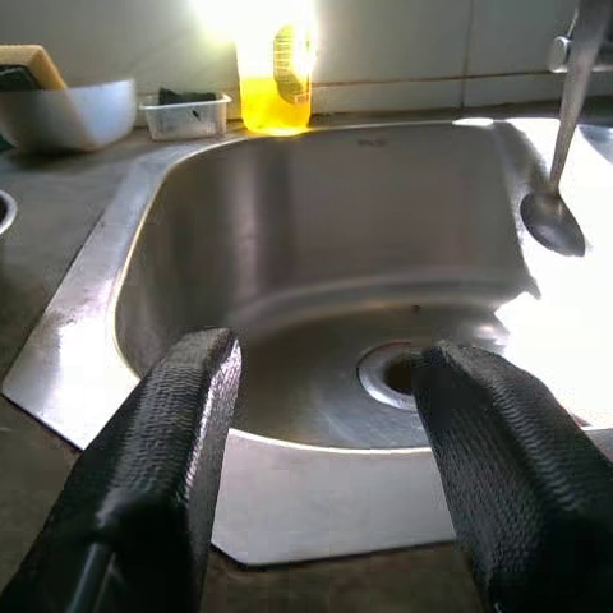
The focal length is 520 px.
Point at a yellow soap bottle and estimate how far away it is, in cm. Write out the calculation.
Pixel: (276, 41)
Endpoints: (238, 67), (312, 67)
Apparent size = 312 - 238 = 74 px
Physical size ≈ 7.0 cm
Depth = focal length * physical size / apparent size = 520 * 7.0 / 74 = 49.2 cm
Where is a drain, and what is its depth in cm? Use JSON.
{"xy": [386, 367], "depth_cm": 50.0}
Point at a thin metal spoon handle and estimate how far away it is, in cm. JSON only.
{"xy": [599, 28], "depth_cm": 44.2}
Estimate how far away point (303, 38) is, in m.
0.471
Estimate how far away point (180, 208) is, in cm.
40.2
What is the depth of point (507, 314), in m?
0.549
